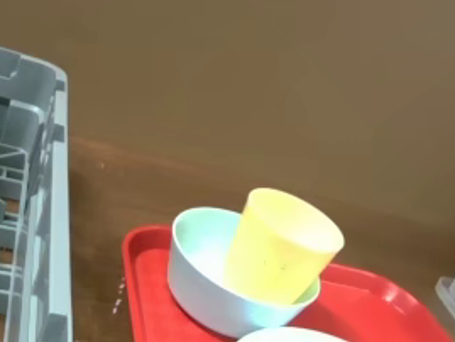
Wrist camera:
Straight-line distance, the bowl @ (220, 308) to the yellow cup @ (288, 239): 0.066 m.
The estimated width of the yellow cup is 0.065 m.
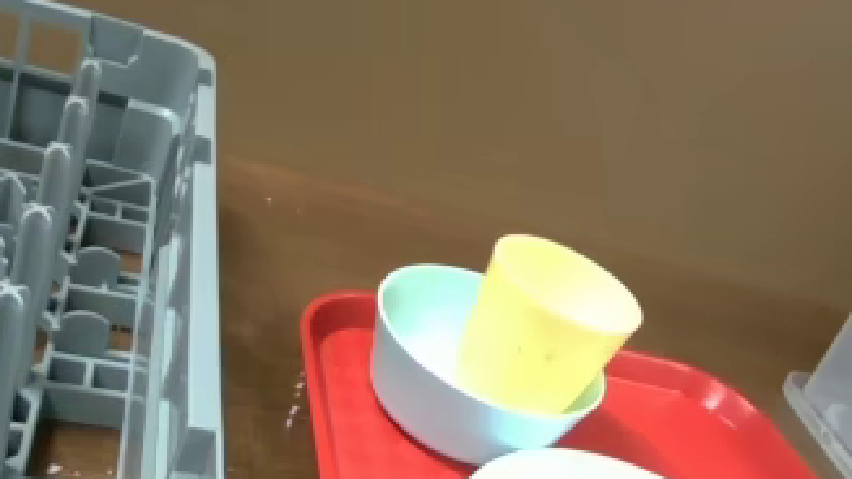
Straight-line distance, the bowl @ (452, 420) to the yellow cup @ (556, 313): 0.066 m.
